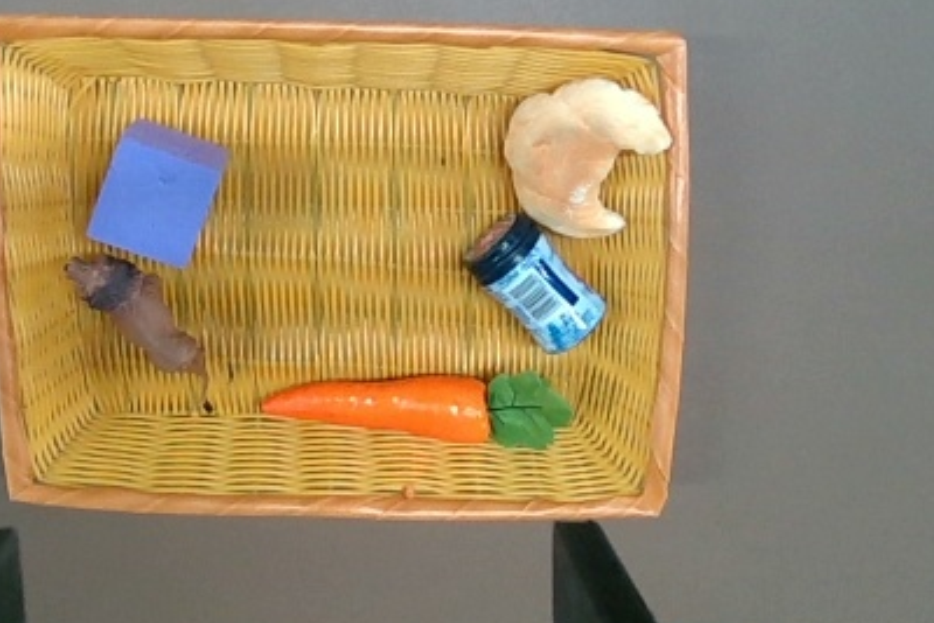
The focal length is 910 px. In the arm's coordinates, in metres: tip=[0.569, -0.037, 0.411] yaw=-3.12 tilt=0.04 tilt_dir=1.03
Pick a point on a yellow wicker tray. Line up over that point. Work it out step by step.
Yellow wicker tray: pixel (358, 129)
Spot straight below the gripper: (341, 206)
Offset right in the image ≈ 0.012 m
Offset up in the image ≈ 0.048 m
Image right, in the arm's axes = (cos(yaw), sin(yaw)) = (cos(-3.12), sin(-3.12)) = (-1.000, -0.022)
Image up, in the arm's axes = (-sin(yaw), cos(yaw)) = (0.022, -1.000)
Move = offset right · image right + offset up · image up = 0.012 · (-1.000, -0.022) + 0.048 · (0.022, -1.000) = (-0.011, -0.048) m
Goal = tip + move = (0.569, -0.037) + (-0.011, -0.048) = (0.558, -0.085) m
Length of the move = √((-0.011)² + (-0.048)²) = 0.049 m
Already lined up (within 0.02 m)? 0.049 ≥ 0.02, so no
